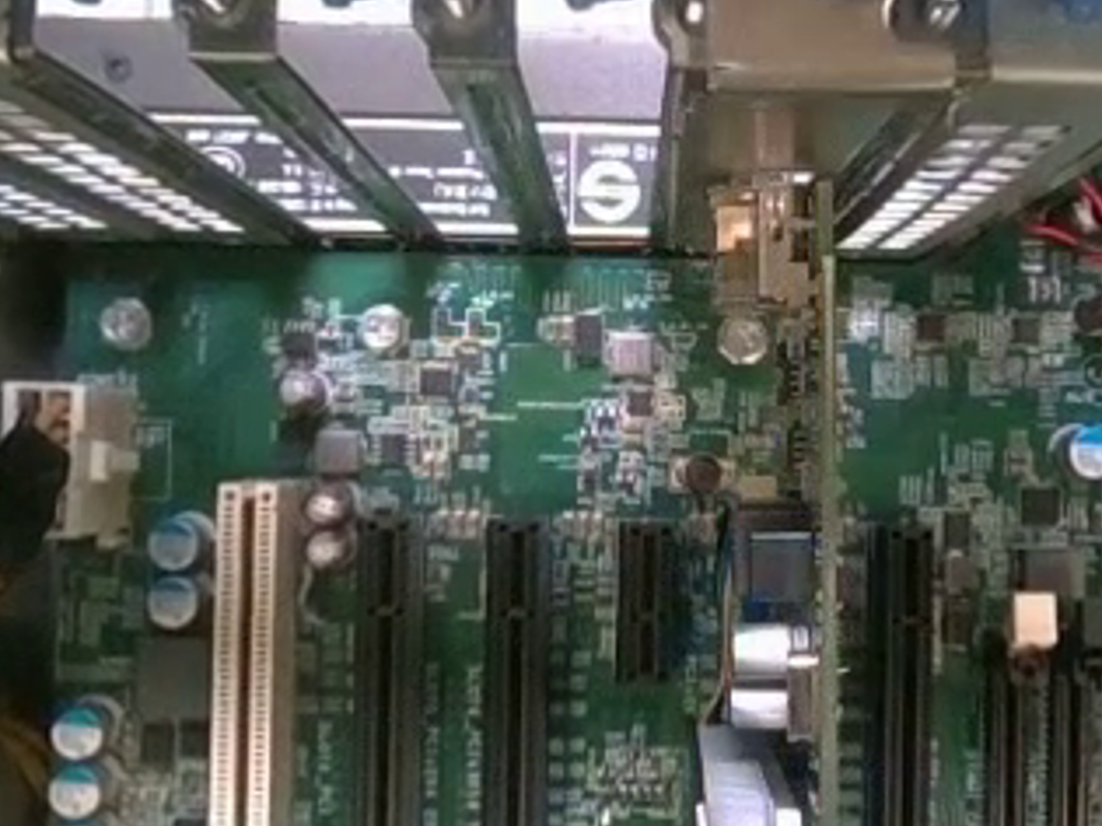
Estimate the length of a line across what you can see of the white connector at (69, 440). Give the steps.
Real size ≈ 2.3 cm
Edge pixels: (69, 383), (69, 537)
Size in the image = 537 − 383 = 154 px
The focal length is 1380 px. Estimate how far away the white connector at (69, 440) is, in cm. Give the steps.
Depth = focal length × real size / size in the image = 1380 × 2.3 / 154 = 20.6 cm
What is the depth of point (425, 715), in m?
0.22
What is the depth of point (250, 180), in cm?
17.4
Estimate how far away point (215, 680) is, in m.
0.21
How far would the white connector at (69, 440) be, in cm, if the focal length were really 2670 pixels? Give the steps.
Depth = focal length × real size / size in the image = 2670 × 2.3 / 154 = 39.9 cm
